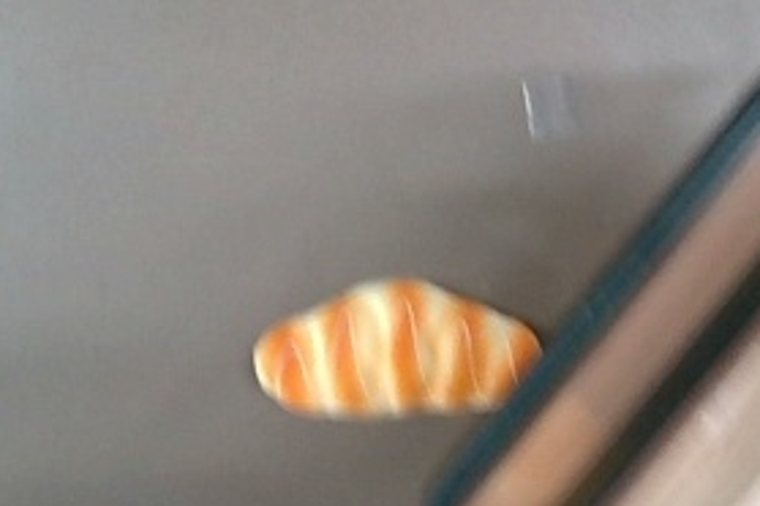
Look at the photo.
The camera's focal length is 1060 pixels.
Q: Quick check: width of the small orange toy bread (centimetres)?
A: 6.4 centimetres
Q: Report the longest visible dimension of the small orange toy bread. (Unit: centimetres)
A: 13.5 centimetres
